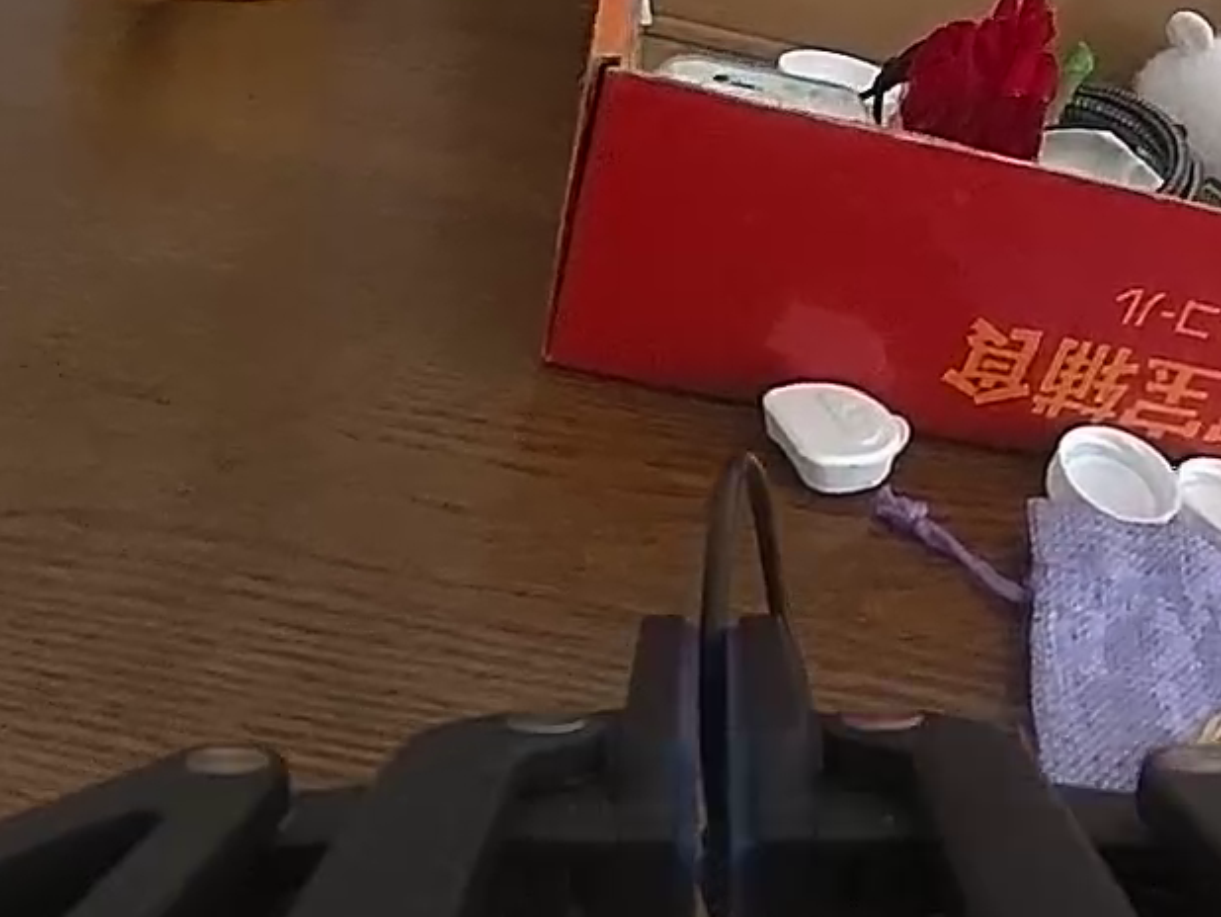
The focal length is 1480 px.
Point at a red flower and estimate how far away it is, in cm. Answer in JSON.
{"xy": [980, 80], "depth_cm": 35.5}
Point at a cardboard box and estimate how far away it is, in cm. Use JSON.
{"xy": [739, 250], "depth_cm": 30.1}
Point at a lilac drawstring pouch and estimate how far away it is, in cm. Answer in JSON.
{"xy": [1156, 625], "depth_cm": 27.4}
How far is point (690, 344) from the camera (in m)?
0.313
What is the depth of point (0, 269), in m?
0.302
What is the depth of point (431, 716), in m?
0.227
